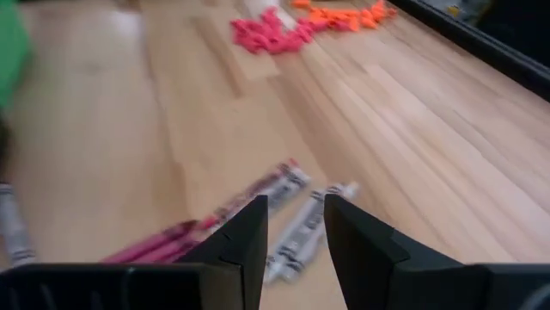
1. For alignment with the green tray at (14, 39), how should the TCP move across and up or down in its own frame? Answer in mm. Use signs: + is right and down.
[-273, -68]
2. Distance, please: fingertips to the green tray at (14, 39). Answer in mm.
350
